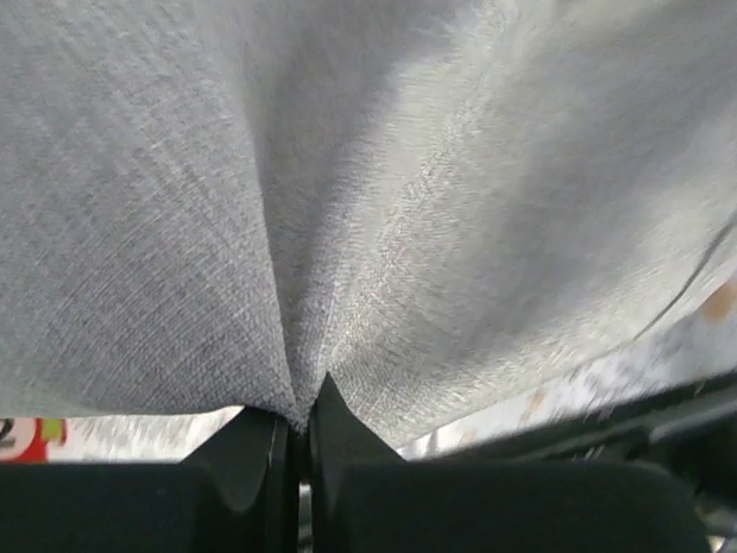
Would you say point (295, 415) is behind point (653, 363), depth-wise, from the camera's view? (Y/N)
N
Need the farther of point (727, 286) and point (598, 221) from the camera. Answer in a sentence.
Checking point (727, 286) against point (598, 221), the farther from the camera turns out to be point (727, 286).
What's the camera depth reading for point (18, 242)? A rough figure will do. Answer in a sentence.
Point (18, 242) appears at a camera distance of 142 millimetres.
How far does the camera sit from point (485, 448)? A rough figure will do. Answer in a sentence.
Looking through the camera, point (485, 448) is about 410 millimetres away.
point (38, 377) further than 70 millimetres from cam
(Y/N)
Y
